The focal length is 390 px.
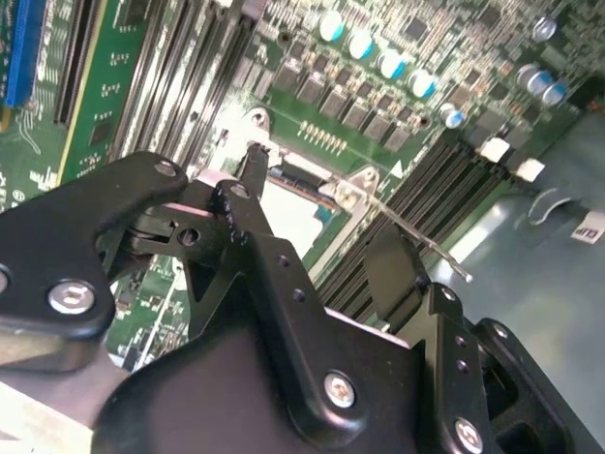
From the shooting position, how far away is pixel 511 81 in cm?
15.1

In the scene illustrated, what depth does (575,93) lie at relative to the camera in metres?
0.154

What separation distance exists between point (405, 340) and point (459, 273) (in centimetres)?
10.3

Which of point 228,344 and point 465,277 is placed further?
point 465,277

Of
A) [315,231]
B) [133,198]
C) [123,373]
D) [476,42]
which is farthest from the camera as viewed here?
[315,231]

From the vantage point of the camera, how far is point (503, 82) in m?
0.151

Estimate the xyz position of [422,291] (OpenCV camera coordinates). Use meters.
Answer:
(0.037, 0.020, 0.119)

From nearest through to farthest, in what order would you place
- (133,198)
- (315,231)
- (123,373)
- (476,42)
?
(123,373) < (133,198) < (476,42) < (315,231)

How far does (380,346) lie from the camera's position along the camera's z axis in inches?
3.43

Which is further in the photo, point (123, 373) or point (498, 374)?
point (498, 374)

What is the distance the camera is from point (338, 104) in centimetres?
14.7

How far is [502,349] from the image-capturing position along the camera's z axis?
0.103 metres

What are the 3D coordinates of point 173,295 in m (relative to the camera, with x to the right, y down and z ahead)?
(-0.073, 0.039, 0.218)

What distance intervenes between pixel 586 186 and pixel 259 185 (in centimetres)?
12.7

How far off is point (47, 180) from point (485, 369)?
189mm

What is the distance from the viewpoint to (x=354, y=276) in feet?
0.676

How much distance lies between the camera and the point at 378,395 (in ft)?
0.242

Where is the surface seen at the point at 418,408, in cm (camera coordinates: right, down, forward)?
(2.3, 3.6, 7.5)

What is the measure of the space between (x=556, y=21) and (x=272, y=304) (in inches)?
5.84

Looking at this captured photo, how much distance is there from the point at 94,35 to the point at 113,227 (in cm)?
6.9

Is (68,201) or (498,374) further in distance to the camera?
(498,374)

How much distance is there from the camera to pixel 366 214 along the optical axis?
18.6 centimetres
